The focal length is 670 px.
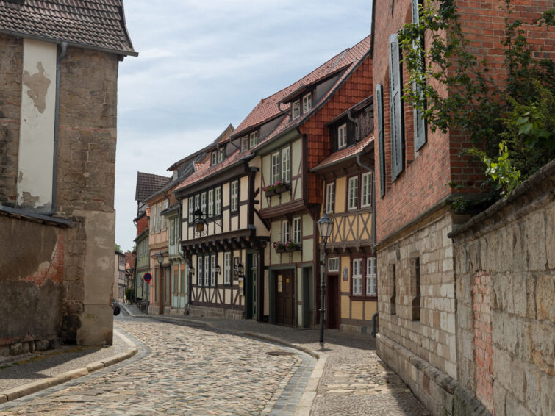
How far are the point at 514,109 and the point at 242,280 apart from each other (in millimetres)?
23585

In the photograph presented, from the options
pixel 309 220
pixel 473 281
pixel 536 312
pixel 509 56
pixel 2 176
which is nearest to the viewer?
pixel 536 312

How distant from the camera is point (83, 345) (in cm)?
1472

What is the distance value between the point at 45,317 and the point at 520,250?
449 inches

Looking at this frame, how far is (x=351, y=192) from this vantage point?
2168cm

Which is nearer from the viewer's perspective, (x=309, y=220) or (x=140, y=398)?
(x=140, y=398)

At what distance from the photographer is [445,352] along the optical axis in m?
7.63

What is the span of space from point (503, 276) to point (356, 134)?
704 inches

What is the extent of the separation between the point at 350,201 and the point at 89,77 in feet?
31.1

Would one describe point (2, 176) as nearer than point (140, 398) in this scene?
No

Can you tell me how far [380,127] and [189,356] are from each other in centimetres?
613

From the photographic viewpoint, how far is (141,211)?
53.4 meters

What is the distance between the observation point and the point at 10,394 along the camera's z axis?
8.51 metres

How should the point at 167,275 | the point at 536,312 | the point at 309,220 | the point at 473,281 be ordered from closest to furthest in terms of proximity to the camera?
the point at 536,312
the point at 473,281
the point at 309,220
the point at 167,275

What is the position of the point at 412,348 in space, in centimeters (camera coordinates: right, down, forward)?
(201, 208, 1004)

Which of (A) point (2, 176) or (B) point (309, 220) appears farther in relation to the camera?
(B) point (309, 220)

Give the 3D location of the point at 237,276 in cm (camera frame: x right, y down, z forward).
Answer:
(-176, 304, 2949)

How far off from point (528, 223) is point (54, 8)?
14.9 meters

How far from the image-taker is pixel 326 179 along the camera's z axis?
23246 millimetres

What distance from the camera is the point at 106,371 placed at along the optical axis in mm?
11362

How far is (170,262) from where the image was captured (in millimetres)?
40144

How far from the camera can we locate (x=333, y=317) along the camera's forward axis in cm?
2320

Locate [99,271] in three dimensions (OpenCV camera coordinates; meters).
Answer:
(-4.05, 1.45, 15.03)
